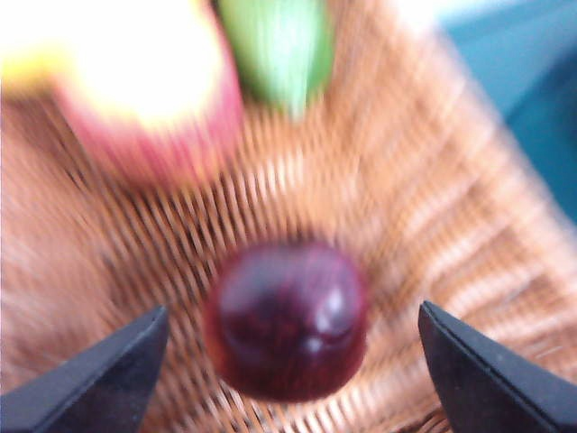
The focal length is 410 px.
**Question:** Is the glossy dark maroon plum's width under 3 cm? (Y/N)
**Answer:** N

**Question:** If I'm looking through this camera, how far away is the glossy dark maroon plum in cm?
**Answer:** roughly 13.0 cm

